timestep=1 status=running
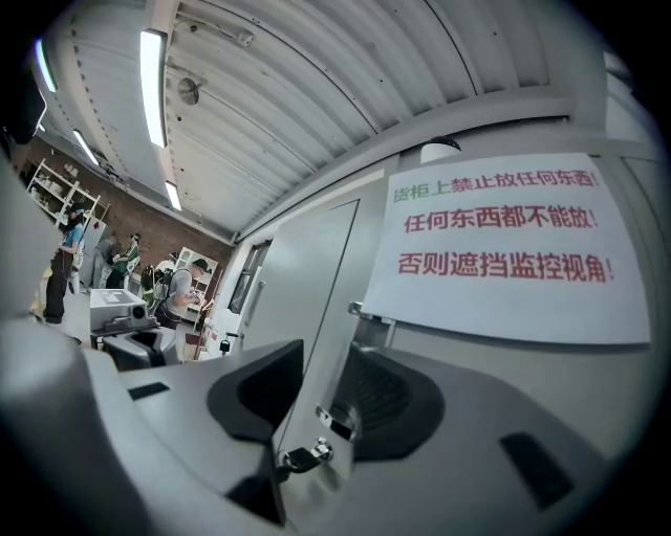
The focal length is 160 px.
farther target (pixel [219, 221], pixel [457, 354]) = pixel [219, 221]
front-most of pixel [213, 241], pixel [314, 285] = pixel [314, 285]
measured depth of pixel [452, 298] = 8.4 cm
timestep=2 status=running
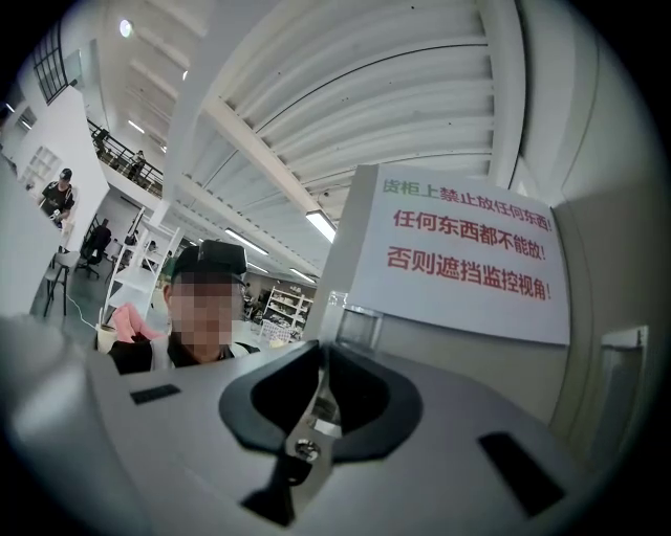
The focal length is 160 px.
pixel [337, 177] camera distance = 148.4 cm
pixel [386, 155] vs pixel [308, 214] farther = pixel [308, 214]
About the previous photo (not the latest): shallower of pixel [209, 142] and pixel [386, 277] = pixel [386, 277]
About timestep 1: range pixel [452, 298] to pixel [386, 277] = 5.2 cm
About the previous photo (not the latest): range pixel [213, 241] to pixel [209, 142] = 324.9 cm
